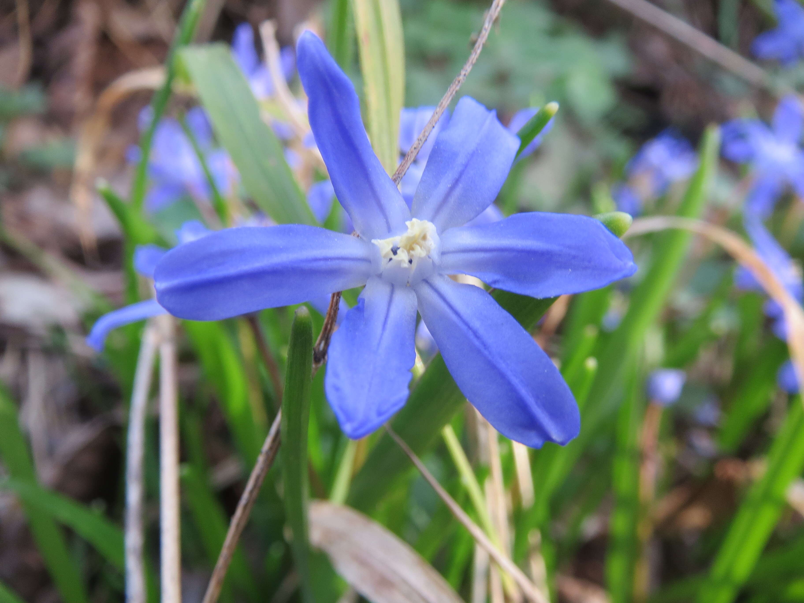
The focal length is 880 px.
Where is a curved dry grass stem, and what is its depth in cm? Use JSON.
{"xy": [95, 137], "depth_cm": 12.9}
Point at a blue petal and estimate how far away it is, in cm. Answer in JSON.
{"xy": [260, 269], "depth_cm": 6.1}
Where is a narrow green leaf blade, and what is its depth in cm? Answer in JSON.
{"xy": [427, 413], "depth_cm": 7.2}
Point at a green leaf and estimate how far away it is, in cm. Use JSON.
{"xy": [637, 319], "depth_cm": 10.6}
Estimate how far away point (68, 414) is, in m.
0.143
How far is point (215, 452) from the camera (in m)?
0.134
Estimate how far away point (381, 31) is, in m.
0.080
